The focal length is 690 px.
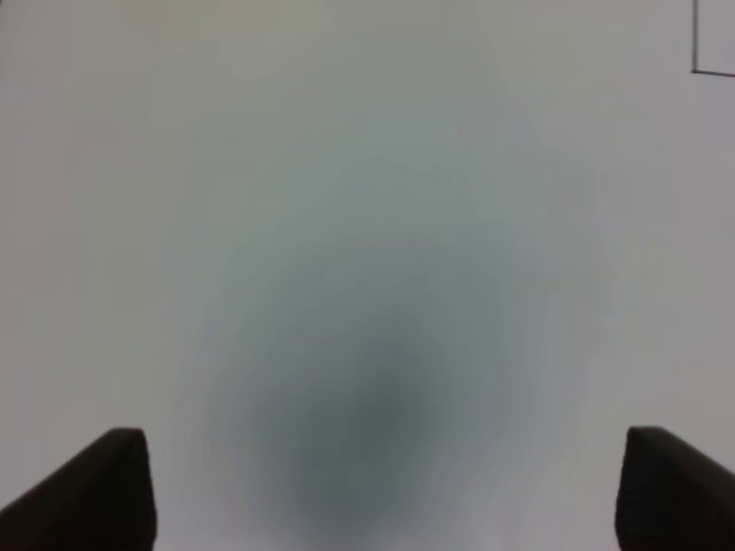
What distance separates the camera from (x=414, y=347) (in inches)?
15.68

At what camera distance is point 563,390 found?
1.302 feet

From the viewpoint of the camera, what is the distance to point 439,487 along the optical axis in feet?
1.256

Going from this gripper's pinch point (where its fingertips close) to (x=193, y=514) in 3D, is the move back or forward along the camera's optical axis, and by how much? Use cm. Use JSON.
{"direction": "back", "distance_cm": 2.2}

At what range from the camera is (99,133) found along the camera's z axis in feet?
1.357

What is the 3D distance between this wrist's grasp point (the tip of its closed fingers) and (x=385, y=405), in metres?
0.270

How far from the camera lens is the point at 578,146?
0.425 m

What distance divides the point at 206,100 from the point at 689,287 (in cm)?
30.7

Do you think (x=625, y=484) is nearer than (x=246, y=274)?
Yes

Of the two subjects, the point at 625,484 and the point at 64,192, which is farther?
the point at 64,192

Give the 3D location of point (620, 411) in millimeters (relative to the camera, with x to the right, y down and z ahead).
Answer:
(139, 74, 396)

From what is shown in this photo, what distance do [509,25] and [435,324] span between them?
0.634 feet

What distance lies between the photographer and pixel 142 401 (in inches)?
15.16

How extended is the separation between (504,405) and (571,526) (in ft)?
0.947

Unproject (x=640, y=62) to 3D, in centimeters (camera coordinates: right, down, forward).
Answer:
(16.5, -13.5, 43.5)

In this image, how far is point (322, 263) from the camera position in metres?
0.406

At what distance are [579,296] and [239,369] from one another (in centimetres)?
20.0

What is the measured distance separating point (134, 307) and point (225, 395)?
0.236 ft

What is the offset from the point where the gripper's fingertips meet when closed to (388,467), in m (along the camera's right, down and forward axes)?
(0.005, 0.073, 0.260)

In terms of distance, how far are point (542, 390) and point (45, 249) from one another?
0.962ft

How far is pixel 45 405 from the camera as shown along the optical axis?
1.255 ft

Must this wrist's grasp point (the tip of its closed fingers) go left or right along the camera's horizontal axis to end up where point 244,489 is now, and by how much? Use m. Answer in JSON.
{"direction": "left", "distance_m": 0.073}

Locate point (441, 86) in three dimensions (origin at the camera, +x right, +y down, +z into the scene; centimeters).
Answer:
(4.2, -11.9, 42.9)

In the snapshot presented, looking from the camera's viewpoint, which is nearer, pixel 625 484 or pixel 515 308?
pixel 625 484

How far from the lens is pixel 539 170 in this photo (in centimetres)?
42.1
